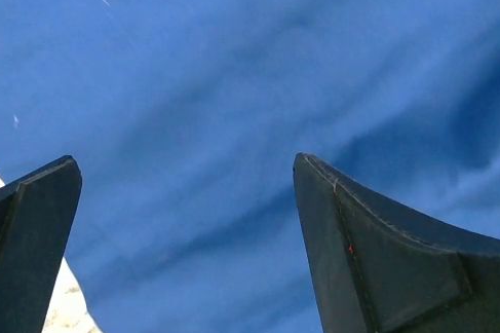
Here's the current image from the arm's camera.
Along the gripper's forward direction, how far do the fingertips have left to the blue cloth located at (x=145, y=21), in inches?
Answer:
4.7
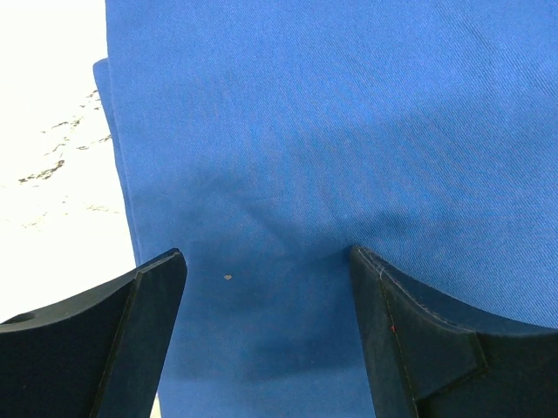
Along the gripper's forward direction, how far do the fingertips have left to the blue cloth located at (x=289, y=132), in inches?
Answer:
1.7
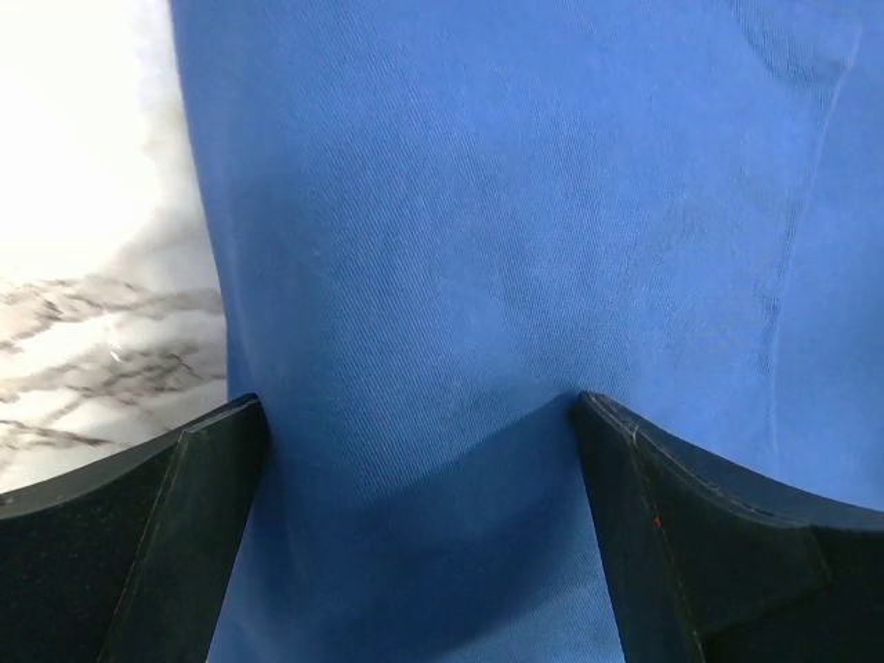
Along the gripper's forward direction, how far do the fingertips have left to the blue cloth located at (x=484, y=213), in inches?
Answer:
0.8
